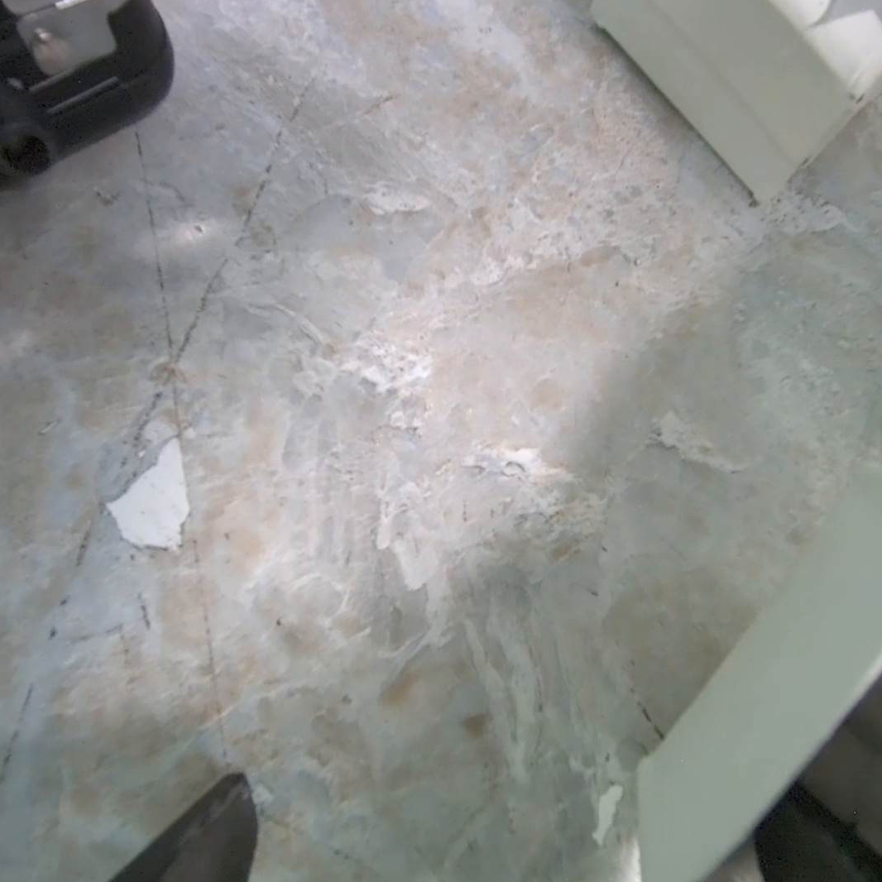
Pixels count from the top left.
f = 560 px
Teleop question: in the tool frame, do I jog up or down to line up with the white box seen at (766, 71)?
Move the gripper up.
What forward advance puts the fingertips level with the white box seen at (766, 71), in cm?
Approximately 9.8 cm.
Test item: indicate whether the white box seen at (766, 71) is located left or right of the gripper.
The white box seen at (766, 71)? right.
